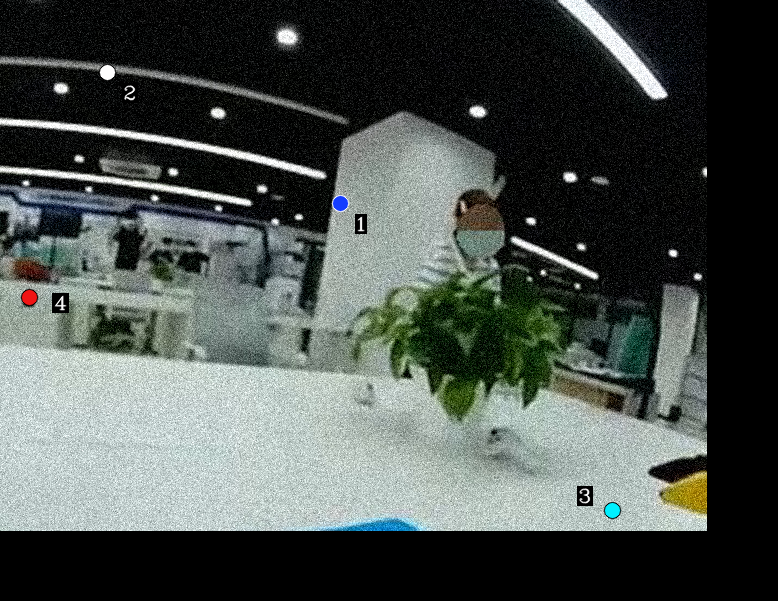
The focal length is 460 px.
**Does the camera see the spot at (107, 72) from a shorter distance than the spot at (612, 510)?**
no

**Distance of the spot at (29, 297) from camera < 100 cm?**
no

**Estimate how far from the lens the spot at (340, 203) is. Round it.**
379 cm

